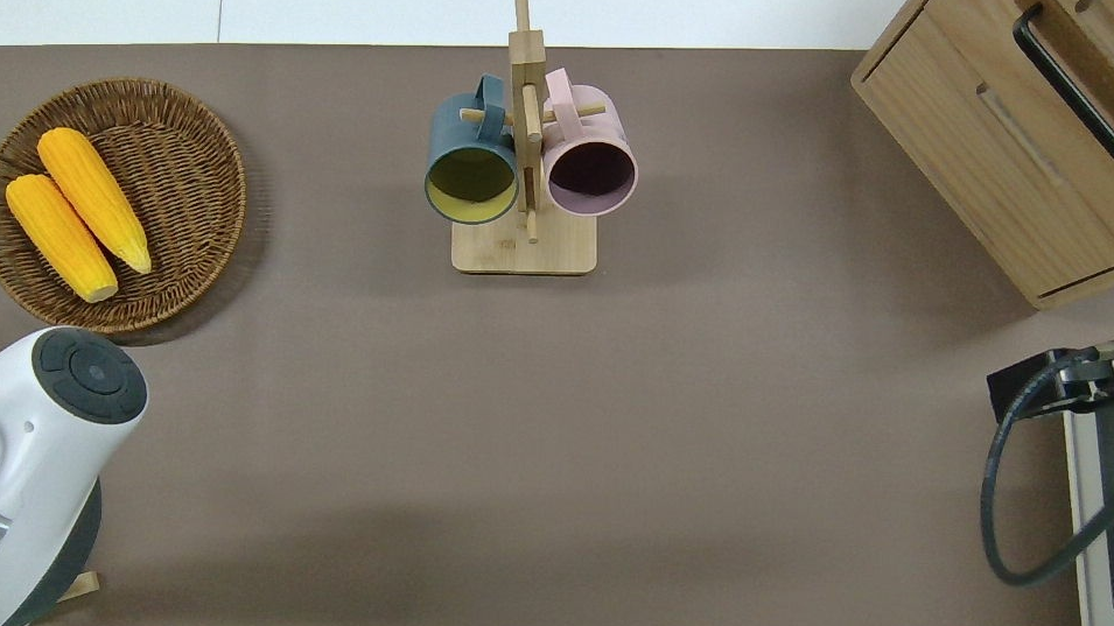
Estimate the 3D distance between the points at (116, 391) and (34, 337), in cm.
5.3
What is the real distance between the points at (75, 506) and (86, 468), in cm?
2.3
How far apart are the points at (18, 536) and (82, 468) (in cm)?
4.7
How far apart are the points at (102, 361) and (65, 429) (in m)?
0.050
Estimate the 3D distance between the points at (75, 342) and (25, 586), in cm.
13.8
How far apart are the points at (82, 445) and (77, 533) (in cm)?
5.2
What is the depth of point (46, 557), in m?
0.439
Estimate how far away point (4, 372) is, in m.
0.453
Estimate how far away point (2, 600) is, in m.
0.424
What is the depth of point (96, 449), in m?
0.465
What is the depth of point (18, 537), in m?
0.429
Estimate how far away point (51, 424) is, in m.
0.445
